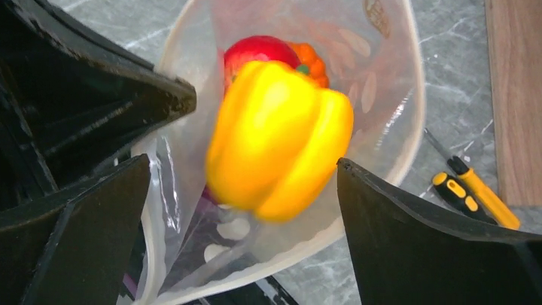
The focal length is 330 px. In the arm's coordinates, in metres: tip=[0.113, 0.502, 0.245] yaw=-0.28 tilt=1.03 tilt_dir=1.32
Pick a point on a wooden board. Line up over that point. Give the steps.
Wooden board: at (522, 71)
Where the gripper would land: (257, 171)
Error right in the picture ≈ 0.312 m
Error up in the picture ≈ 0.117 m
Picture right, in the arm's axes = (cos(yaw), sin(yaw)) = (cos(-0.28), sin(-0.28)) = (0.961, -0.276)
Picture up, in the arm's axes = (-sin(yaw), cos(yaw)) = (0.276, 0.961)
Move = error right * picture right + error up * picture up = 0.312 * (0.961, -0.276) + 0.117 * (0.276, 0.961) = (0.332, 0.026) m
Target = tip + move = (0.113, 0.502) + (0.332, 0.026) = (0.445, 0.528) m
Length of the move = sqrt(0.332^2 + 0.026^2) = 0.333 m
Lined up to begin with (within 0.02 m)? 0.333 >= 0.02, so no
